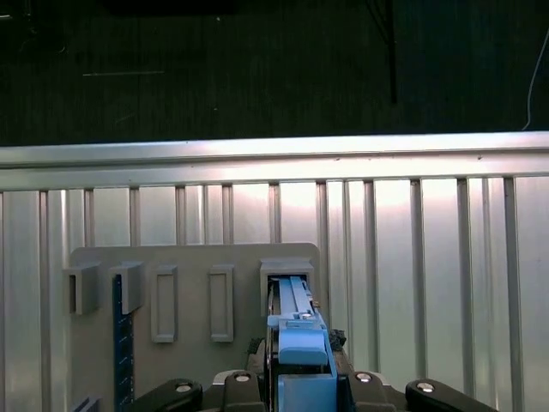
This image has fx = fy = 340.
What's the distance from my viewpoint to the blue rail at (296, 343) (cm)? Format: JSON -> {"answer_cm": 12.8}
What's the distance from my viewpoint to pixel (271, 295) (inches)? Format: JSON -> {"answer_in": 8.7}
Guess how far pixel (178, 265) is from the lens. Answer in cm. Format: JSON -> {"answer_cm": 27.6}
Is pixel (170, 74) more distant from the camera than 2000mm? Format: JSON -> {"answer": false}
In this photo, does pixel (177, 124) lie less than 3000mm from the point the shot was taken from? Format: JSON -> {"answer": true}
